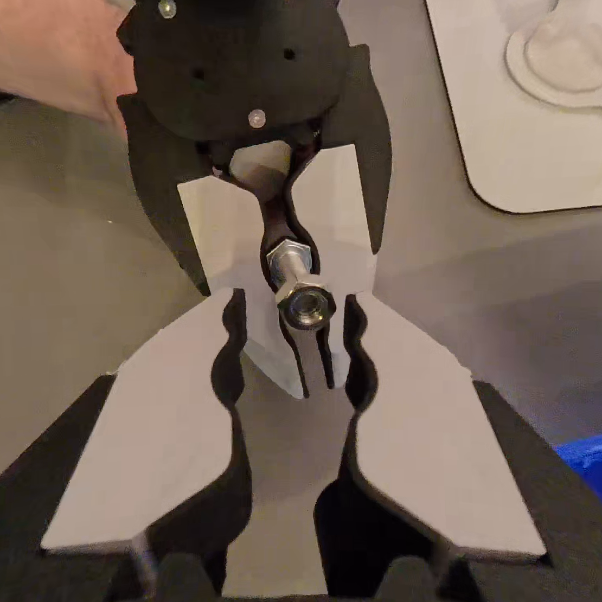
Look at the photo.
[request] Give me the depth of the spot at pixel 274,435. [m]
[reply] 0.234 m
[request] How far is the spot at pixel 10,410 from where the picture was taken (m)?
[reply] 0.245 m
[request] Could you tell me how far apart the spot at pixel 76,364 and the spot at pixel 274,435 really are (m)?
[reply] 0.126 m
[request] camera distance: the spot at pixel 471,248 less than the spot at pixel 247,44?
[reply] no
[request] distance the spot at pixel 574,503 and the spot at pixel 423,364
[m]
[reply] 0.038 m
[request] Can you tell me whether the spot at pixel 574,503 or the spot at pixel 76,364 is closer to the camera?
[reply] the spot at pixel 574,503
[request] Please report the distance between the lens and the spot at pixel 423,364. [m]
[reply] 0.096 m
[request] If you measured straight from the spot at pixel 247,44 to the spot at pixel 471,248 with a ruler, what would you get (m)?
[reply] 0.180 m
